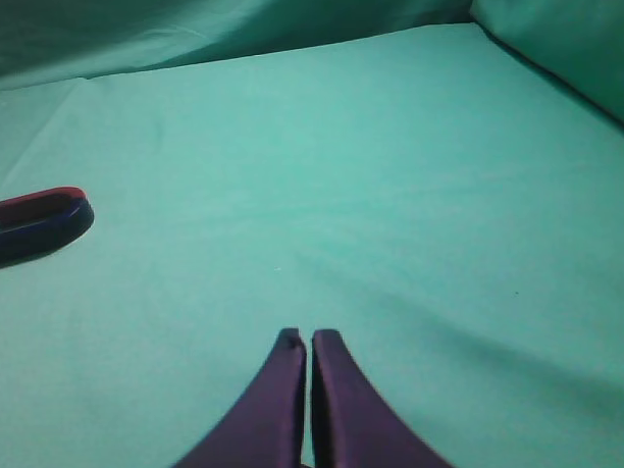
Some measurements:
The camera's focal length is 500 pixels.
farther from camera: the spot at pixel (215, 355) or the spot at pixel (329, 65)? -> The spot at pixel (329, 65)
farther from camera: the spot at pixel (222, 34) or the spot at pixel (490, 359)? -> The spot at pixel (222, 34)
farther from camera: the spot at pixel (569, 290) or the spot at pixel (417, 164)? -> The spot at pixel (417, 164)
Range to the spot at pixel (119, 167)? -> Approx. 482 millimeters
If I drew a straight line from the spot at pixel (215, 355) to the spot at pixel (417, 164), how long would it be? -> Approx. 239 millimeters
distance from the spot at pixel (329, 65) to the spot at pixel (569, 290)? -> Approx. 420 millimeters
